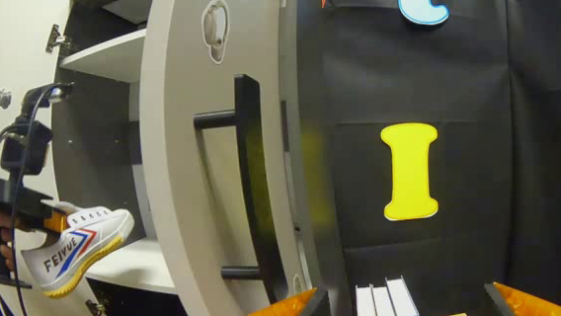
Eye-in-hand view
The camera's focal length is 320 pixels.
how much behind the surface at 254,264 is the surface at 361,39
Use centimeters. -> 67.9 cm
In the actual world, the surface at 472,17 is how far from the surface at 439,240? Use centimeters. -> 90.3 cm
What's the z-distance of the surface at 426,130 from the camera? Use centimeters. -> 89.8 cm
